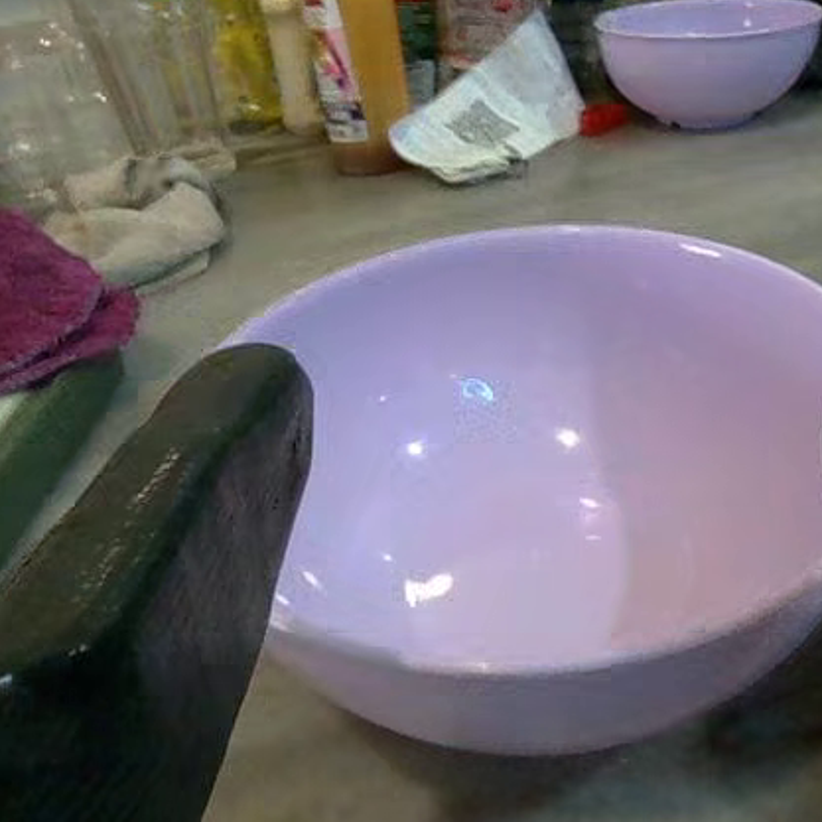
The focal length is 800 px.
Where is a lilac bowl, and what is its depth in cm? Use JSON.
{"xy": [698, 62], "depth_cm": 47.2}
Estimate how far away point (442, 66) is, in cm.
53.2
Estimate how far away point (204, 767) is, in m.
0.070
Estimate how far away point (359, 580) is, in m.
0.182
